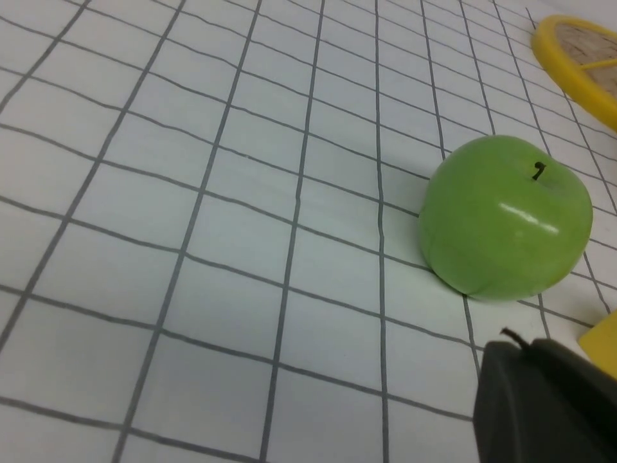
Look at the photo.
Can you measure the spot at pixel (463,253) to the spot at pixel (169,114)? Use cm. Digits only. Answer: 16.7
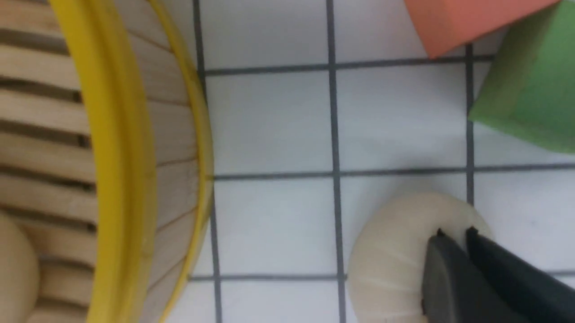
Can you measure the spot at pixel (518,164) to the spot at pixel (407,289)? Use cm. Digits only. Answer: 7.2
